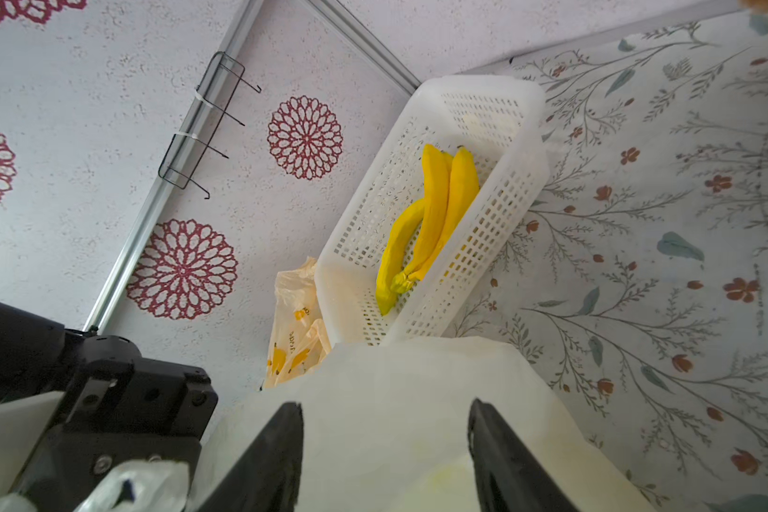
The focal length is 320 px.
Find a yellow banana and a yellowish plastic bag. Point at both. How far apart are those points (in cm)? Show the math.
Yellow banana: at (407, 221), depth ≈ 51.4 cm
Yellowish plastic bag: at (300, 345), depth ≈ 53.0 cm
Difference in the image plane ≈ 26.2 cm
Depth difference = 53.0 - 51.4 = 1.6 cm
Distance = √(difference in the image plane² + depth difference²) = √(26.2² + 1.6²) = 26.2 cm
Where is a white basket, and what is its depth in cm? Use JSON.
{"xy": [476, 111], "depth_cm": 41.1}
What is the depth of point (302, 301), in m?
0.607
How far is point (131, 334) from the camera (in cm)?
65.7
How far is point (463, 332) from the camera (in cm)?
38.4
